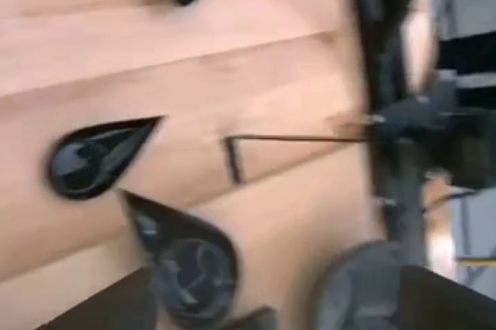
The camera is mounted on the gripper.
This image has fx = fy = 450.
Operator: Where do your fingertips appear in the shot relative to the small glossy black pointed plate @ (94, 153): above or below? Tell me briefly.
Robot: The fingertips appear below the small glossy black pointed plate @ (94, 153) in the shot.
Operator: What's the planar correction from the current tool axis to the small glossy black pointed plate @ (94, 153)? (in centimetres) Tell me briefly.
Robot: The gripper should go 11.9 cm left and 2.4 cm down.
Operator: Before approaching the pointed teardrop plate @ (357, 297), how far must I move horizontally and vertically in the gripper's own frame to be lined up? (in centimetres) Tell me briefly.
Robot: The gripper should go 6.4 cm right and 9.7 cm down.
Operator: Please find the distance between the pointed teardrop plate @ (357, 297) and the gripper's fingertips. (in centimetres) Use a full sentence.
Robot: The distance separating the pointed teardrop plate @ (357, 297) from the fingertips is 19.1 cm.
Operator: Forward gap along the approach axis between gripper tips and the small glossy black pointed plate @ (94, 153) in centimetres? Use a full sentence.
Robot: Along where the gripper points, the separation between its tips and the small glossy black pointed plate @ (94, 153) is 23.2 cm.
